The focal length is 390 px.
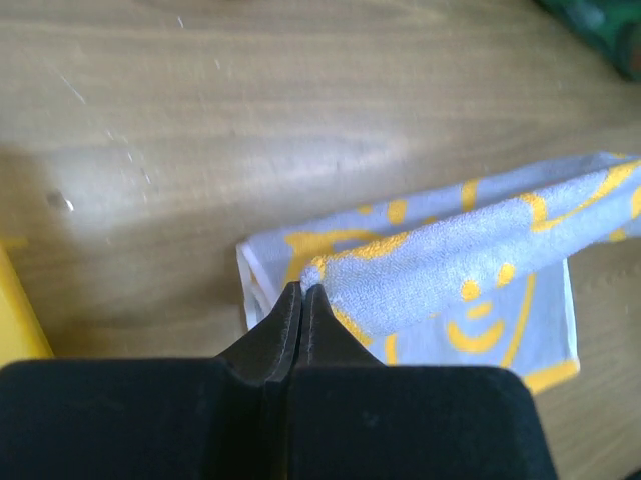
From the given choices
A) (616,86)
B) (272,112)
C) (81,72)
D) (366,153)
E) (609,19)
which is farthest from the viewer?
(616,86)

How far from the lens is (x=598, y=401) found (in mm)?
335

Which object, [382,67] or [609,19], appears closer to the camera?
[382,67]

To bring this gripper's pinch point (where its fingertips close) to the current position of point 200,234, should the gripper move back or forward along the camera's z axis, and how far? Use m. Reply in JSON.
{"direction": "forward", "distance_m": 0.055}

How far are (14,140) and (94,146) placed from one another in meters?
0.031

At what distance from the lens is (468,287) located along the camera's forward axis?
177 millimetres

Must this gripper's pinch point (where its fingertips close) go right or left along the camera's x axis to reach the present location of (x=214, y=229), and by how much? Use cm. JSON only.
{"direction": "left", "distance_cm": 5.1}

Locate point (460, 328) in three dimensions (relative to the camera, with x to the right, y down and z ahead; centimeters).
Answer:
(9.2, 5.6, 26.2)

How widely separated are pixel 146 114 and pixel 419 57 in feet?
0.551

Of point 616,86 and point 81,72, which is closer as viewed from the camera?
point 81,72

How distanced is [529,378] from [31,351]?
0.305 m

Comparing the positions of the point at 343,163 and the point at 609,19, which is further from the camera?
the point at 609,19

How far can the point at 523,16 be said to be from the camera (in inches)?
11.01

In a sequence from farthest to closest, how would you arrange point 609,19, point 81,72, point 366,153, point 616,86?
point 616,86, point 609,19, point 366,153, point 81,72

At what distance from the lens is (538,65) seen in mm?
288

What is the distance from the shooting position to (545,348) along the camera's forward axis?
11.64 inches

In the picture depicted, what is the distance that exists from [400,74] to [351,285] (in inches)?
6.08

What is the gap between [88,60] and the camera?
181 mm

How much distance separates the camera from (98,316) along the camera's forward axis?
188mm

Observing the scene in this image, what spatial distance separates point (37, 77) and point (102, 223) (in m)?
0.070

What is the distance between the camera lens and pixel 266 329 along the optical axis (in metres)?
0.099

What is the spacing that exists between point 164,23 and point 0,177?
0.104 m

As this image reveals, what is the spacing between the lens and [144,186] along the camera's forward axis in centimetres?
19.3

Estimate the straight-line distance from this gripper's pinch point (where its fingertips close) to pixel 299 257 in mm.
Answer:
60

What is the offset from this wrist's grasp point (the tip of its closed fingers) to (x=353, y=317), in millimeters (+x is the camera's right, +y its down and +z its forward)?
(18, 11, 9)

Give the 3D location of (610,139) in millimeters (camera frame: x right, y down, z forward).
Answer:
(239, -88, 323)

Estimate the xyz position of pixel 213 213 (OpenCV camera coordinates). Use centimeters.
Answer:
(-5.7, -1.6, 20.6)
